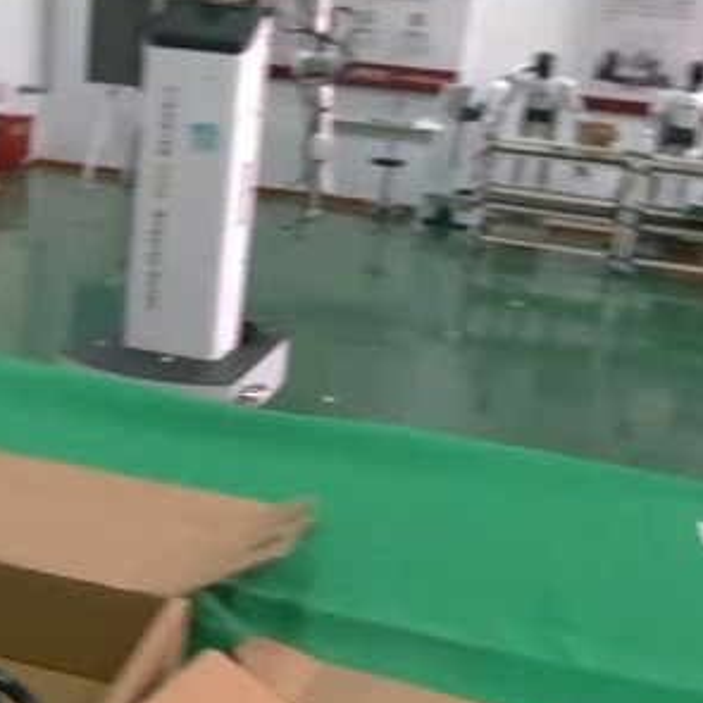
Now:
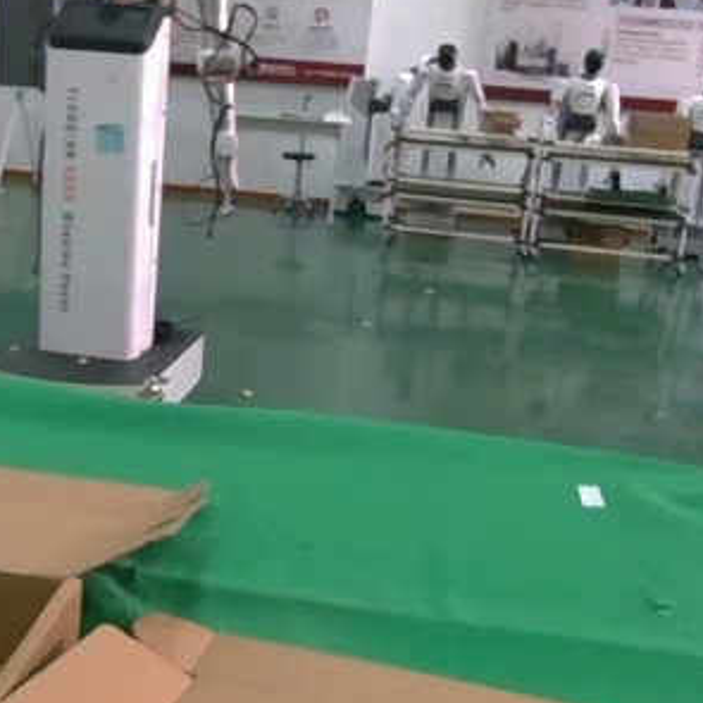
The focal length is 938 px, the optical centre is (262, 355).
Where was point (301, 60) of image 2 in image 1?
[394, 65]
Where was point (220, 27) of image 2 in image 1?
[318, 29]
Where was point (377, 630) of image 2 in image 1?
[492, 670]
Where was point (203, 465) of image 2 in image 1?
[303, 479]
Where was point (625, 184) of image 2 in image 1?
out of view
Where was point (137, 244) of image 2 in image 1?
[226, 244]
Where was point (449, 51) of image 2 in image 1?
[546, 59]
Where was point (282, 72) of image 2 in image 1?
[374, 77]
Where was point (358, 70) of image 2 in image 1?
[451, 77]
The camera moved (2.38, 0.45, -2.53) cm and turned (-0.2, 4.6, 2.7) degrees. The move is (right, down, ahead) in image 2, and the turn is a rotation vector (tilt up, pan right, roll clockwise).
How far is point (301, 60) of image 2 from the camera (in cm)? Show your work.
In image 1: (394, 65)
Lens distortion: small
With the camera's turn undone = (394, 65) rotated by (0.2, -4.6, -2.7) degrees = (304, 59)
Shift in x = 304 - 301 = 3 px, too small to triangulate
Depth by eye: about 652.2 cm
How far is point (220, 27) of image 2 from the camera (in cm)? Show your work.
In image 1: (318, 29)
Lens distortion: small
With the camera's turn undone = (318, 29) rotated by (0.2, -4.6, -2.7) degrees = (227, 25)
Shift in x = 227 - 220 = 7 px, too small to triangulate
Depth by eye: about 267.0 cm
